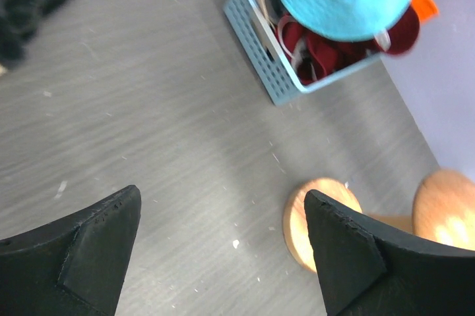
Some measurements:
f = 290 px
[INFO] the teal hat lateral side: right
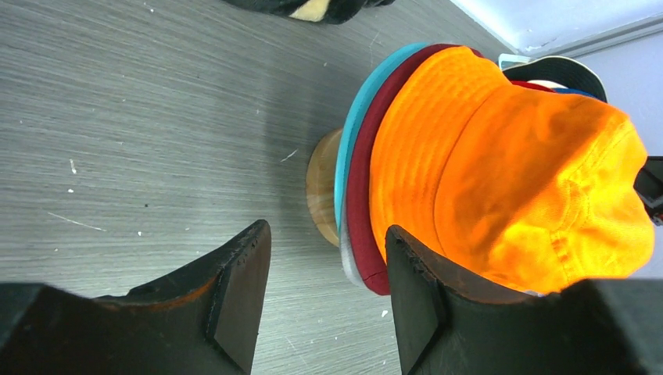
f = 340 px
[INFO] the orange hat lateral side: right
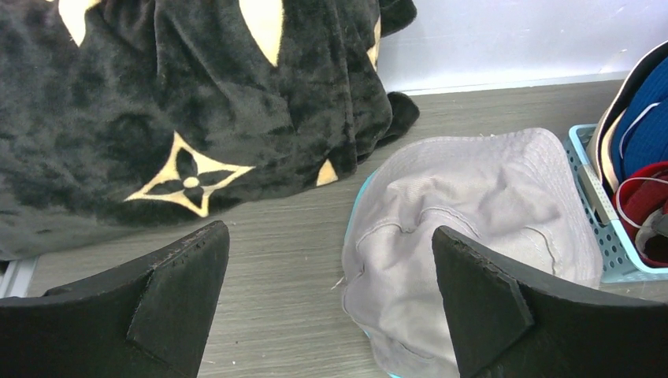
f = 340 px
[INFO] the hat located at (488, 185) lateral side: right
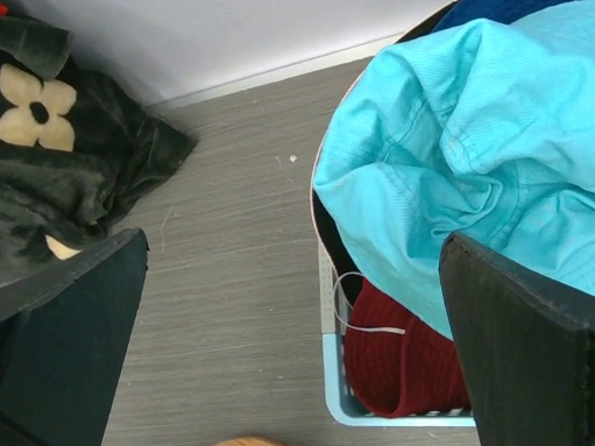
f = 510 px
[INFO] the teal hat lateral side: right
